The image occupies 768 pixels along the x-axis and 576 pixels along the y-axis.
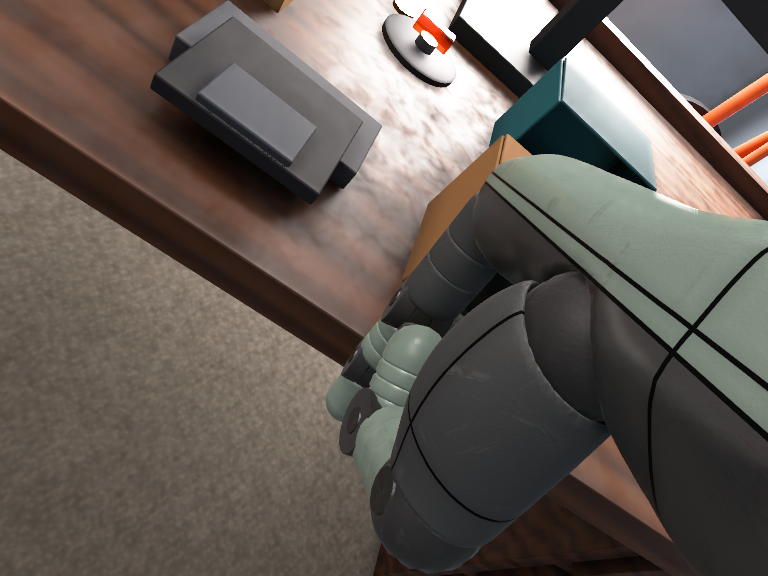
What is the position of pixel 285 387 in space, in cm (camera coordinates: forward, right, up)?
(119.4, -23.2, -23.5)

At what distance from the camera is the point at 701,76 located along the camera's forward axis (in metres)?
2.924

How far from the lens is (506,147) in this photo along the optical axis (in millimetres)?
442

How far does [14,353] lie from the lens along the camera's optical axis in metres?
0.917

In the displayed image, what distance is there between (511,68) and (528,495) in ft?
2.641

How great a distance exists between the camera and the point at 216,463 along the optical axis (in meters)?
1.028

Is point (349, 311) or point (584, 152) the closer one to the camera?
point (349, 311)

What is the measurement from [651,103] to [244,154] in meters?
1.278

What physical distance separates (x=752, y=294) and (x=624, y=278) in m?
0.018

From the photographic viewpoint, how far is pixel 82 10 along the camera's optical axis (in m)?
0.392

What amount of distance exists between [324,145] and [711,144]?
132.3 cm

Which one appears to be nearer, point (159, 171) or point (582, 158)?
point (159, 171)

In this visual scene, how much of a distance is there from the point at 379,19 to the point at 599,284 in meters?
0.683

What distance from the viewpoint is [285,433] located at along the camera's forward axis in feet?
3.745

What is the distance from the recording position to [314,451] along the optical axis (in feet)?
3.809

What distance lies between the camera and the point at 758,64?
2810 mm

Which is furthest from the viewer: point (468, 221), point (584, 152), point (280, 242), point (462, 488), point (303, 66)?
point (584, 152)

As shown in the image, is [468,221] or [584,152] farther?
[584,152]

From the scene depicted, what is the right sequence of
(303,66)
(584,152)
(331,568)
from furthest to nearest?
(331,568) → (584,152) → (303,66)

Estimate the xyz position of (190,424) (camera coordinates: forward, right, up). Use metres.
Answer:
(1.034, -0.395, -0.279)

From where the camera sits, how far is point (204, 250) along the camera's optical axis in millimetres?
375

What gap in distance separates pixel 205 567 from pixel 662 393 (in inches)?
41.88

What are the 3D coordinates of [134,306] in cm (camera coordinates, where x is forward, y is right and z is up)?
(108.1, -53.3, -3.9)
